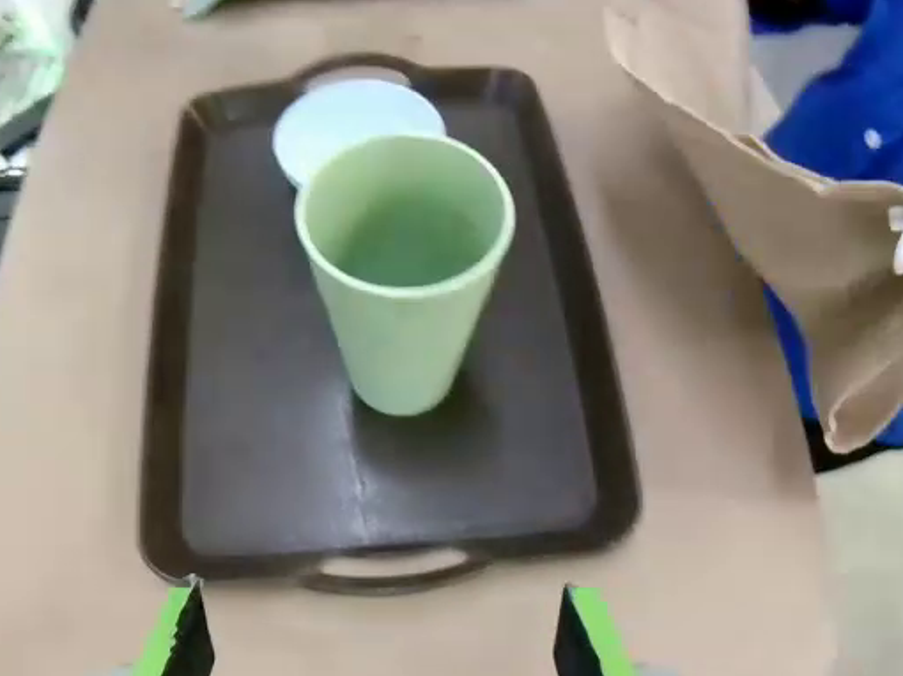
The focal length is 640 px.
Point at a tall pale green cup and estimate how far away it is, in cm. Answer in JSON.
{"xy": [408, 216], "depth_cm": 30.5}
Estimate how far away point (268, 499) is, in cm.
37.1
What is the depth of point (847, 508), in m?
1.202
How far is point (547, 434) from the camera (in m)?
0.379
